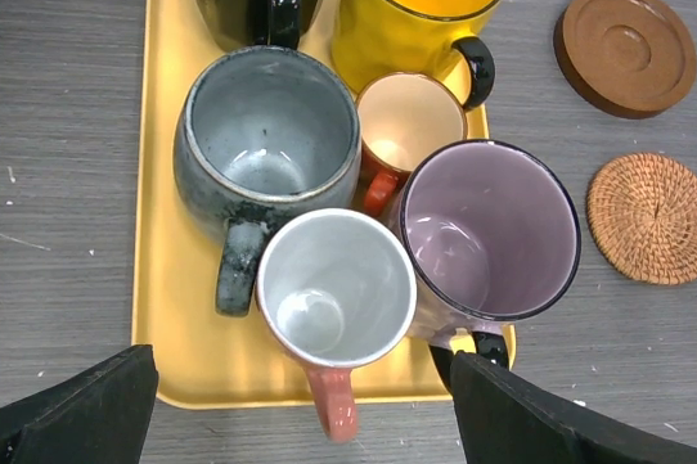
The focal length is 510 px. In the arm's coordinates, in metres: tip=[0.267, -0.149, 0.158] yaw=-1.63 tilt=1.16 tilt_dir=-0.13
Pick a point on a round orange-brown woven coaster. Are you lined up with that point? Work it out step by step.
Round orange-brown woven coaster: pixel (651, 212)
Going straight down, the gripper lands at: (261, 396)
Gap right in the image ≈ 0.264 m
Gap up in the image ≈ 0.130 m
Image right, in the arm's axes = (cos(yaw), sin(yaw)) = (cos(-1.63), sin(-1.63)) = (-0.059, -0.998)
Image up, in the arm's axes = (-sin(yaw), cos(yaw)) = (0.998, -0.059)
Move = gap right · image right + gap up · image up = 0.264 · (-0.059, -0.998) + 0.130 · (0.998, -0.059) = (0.114, -0.271) m
Goal = tip + move = (0.267, -0.149) + (0.114, -0.271) = (0.381, -0.420) m
Distance to move = √(0.114² + (-0.271)²) = 0.294 m
Lined up (within 0.02 m)? 0.294 ≥ 0.02, so no
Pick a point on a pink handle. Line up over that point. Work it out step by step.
Pink handle: pixel (331, 386)
Going straight down, the gripper lands at: (261, 396)
Gap right in the image ≈ 0.024 m
Gap up in the image ≈ -0.001 m
Image right, in the arm's axes = (cos(yaw), sin(yaw)) = (cos(-1.63), sin(-1.63)) = (-0.059, -0.998)
Image up, in the arm's axes = (-sin(yaw), cos(yaw)) = (0.998, -0.059)
Move = gap right · image right + gap up · image up = 0.024 · (-0.059, -0.998) + (-0.001) · (0.998, -0.059) = (-0.002, -0.024) m
Goal = tip + move = (0.267, -0.149) + (-0.002, -0.024) = (0.265, -0.173) m
Distance to move = √((-0.002)² + (-0.024)²) = 0.024 m
Already lined up (within 0.02 m)? 0.024 ≥ 0.02, so no
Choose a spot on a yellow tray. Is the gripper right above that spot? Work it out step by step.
Yellow tray: pixel (220, 363)
Going straight down, the gripper lands at: (261, 396)
Gap right in the image ≈ -0.023 m
Gap up in the image ≈ 0.018 m
Image right, in the arm's axes = (cos(yaw), sin(yaw)) = (cos(-1.63), sin(-1.63)) = (-0.059, -0.998)
Image up, in the arm's axes = (-sin(yaw), cos(yaw)) = (0.998, -0.059)
Move = gap right · image right + gap up · image up = -0.023 · (-0.059, -0.998) + 0.018 · (0.998, -0.059) = (0.019, 0.022) m
Goal = tip + move = (0.267, -0.149) + (0.019, 0.022) = (0.286, -0.127) m
Distance to move = √(0.019² + 0.022²) = 0.029 m
Lined up (within 0.02 m)? 0.029 ≥ 0.02, so no
